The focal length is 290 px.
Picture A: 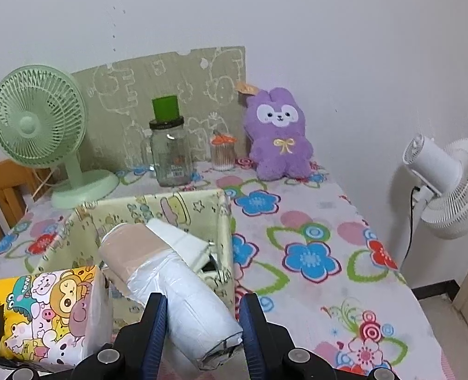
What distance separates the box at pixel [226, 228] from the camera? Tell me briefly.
27.7 cm from the camera.
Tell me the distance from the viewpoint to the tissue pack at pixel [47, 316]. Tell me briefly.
That's 9.8 cm.
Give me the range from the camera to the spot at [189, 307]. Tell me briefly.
About 11.0 cm from the camera.
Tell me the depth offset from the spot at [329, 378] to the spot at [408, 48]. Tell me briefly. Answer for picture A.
It's 55.5 cm farther away.
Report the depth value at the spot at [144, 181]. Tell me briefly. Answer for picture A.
Its depth is about 63.8 cm.
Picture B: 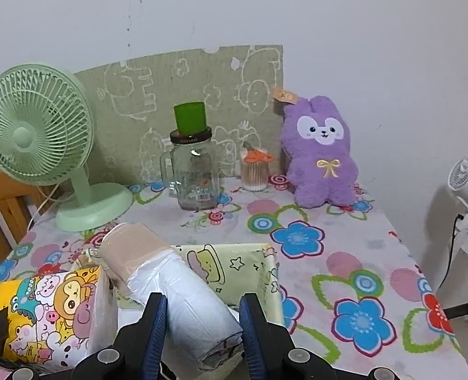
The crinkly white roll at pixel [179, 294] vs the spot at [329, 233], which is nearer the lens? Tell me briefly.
It's the crinkly white roll at pixel [179, 294].
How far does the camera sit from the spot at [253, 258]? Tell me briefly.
The spot at [253, 258] sits about 26.2 cm away.
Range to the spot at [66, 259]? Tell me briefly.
Looks like 40.0 cm.
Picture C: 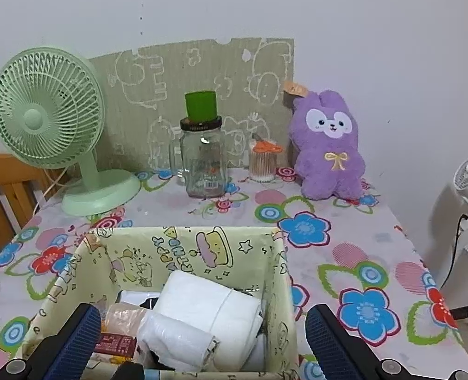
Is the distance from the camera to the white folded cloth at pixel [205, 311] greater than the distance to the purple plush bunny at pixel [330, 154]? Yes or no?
no
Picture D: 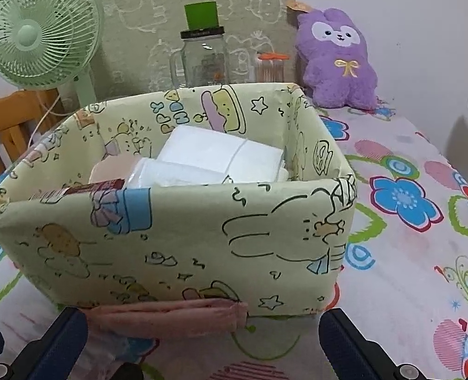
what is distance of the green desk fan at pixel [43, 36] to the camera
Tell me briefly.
It's 30.5 cm away.
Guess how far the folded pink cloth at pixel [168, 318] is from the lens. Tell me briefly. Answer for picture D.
Maybe 13.0 cm.
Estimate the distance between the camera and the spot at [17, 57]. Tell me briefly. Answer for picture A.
Close to 53.7 cm.
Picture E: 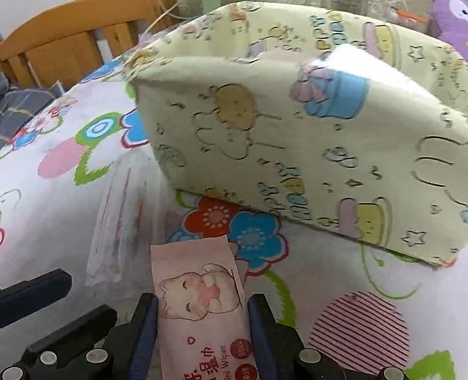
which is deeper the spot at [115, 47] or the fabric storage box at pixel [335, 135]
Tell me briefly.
The spot at [115, 47], by depth.
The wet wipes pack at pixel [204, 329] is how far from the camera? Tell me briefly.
The depth is 10.4 cm.
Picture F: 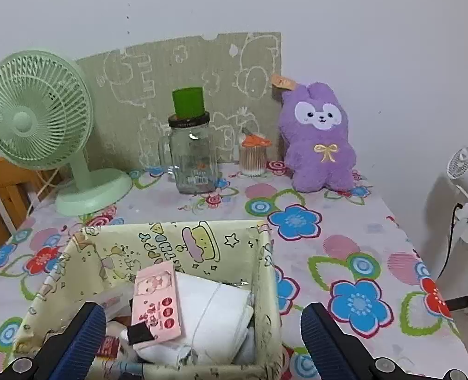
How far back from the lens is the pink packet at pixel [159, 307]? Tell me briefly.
About 20.3 cm from the camera.
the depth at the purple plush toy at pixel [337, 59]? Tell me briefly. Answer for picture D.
About 42.7 cm.
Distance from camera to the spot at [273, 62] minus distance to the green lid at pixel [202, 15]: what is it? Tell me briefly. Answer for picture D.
7.6 cm behind.
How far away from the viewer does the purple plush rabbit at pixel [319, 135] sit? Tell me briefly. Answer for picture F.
About 48.7 cm from the camera.
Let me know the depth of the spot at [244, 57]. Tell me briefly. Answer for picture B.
The depth is 52.8 cm.
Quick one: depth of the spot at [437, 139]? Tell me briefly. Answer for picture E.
It's 8.9 cm away.
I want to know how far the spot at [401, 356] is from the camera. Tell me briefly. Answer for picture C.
22.2 cm.
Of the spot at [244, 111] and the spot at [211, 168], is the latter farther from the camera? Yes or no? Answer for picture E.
yes
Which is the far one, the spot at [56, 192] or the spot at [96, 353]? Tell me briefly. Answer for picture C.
the spot at [56, 192]
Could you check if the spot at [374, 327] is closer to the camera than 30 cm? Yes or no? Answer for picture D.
yes
